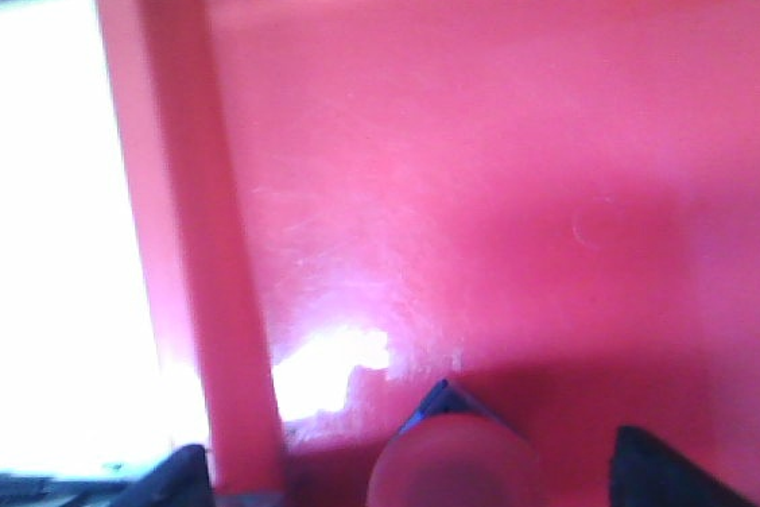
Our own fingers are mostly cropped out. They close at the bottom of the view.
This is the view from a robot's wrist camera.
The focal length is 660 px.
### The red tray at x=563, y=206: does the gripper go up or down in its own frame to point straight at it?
up

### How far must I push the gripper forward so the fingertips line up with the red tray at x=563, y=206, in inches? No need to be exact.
about 4 inches

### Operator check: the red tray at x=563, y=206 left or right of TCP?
right

